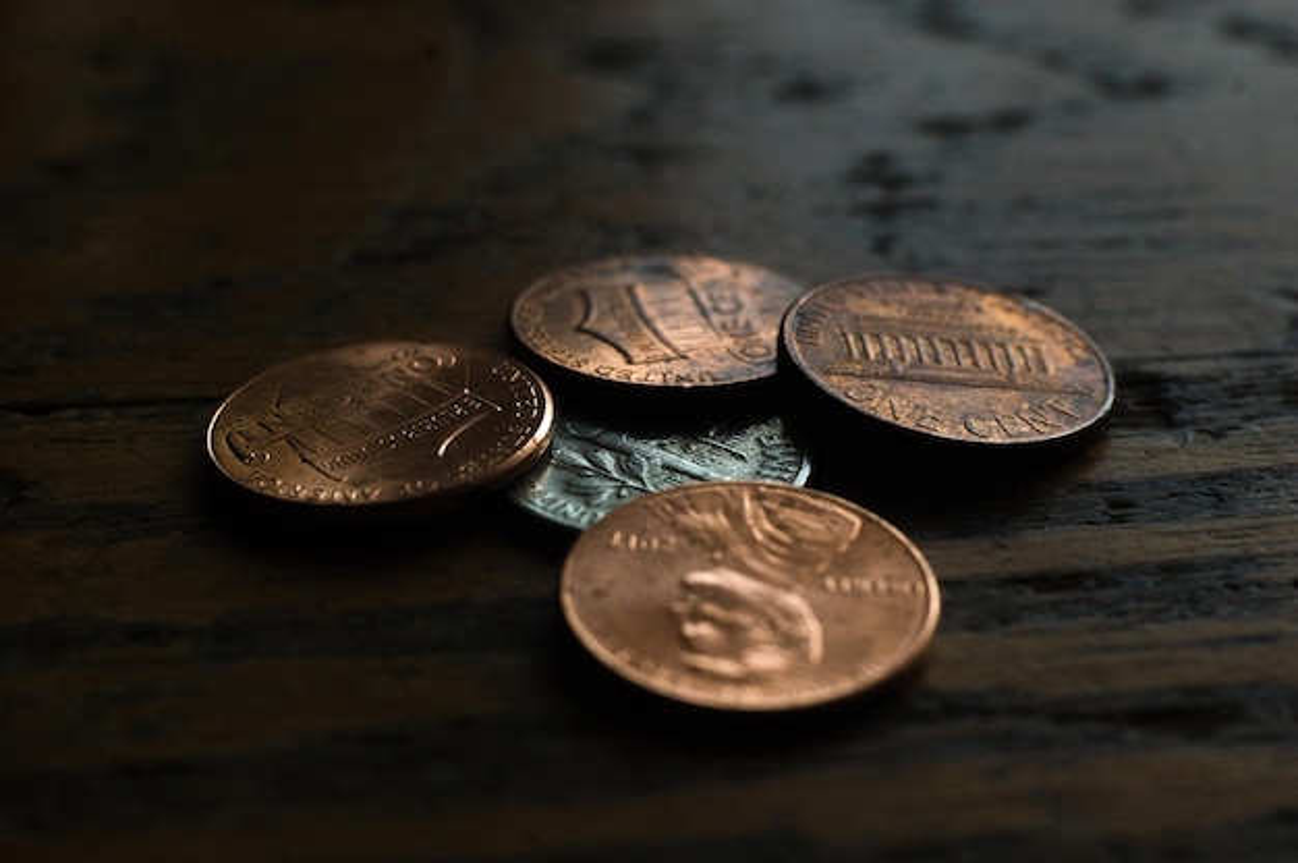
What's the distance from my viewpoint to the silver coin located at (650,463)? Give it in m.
Looks like 0.110 m.
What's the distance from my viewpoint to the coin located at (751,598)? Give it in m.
Looks like 0.097 m.
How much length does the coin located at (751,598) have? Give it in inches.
close to 0.7 in
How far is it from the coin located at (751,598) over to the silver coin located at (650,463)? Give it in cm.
It's about 1.5 cm.
